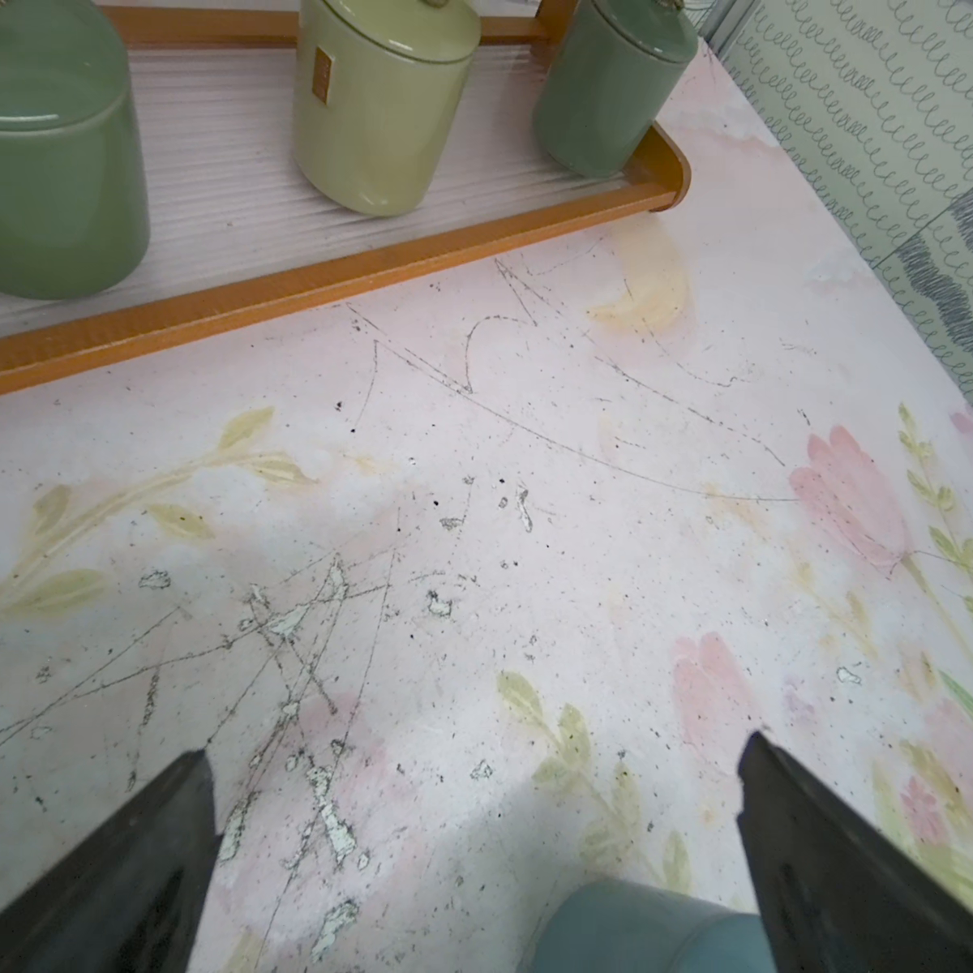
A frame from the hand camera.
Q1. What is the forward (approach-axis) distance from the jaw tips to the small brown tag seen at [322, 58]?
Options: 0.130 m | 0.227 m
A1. 0.227 m

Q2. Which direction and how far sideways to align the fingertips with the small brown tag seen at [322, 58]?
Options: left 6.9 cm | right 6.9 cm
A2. left 6.9 cm

